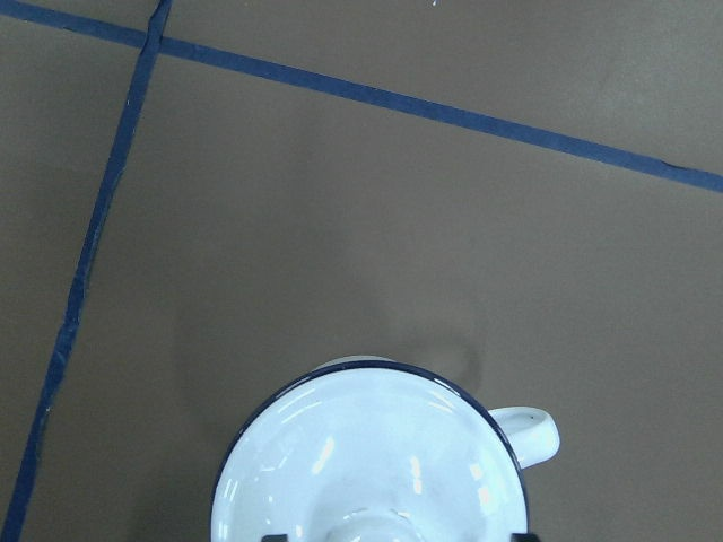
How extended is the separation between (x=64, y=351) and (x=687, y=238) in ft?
1.14

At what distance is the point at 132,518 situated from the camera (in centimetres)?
27.6

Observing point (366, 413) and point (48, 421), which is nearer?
point (366, 413)

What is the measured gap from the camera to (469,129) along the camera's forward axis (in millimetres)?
296

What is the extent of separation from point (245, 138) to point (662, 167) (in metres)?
0.24

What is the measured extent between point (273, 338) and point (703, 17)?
1.015 ft

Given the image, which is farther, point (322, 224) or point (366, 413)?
point (322, 224)

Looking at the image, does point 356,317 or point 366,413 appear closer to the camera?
point 366,413

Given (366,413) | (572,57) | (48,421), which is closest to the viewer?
(366,413)

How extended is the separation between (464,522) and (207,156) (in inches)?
8.74

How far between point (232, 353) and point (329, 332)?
5.4cm

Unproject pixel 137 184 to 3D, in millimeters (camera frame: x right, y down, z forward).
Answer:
(-123, -49, 288)

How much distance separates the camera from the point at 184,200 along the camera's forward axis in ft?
0.95

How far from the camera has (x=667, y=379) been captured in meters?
0.29

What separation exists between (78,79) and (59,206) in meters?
0.07

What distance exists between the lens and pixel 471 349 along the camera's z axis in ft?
0.94

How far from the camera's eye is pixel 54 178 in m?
0.29

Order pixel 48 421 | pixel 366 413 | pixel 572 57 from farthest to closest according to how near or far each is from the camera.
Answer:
pixel 572 57
pixel 48 421
pixel 366 413

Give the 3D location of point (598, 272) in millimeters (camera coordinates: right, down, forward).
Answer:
(132, -1, 293)

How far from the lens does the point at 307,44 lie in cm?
29.6

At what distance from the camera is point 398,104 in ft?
0.97

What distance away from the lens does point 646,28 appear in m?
0.30

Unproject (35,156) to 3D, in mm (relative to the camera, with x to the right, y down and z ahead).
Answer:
(-179, -65, 288)
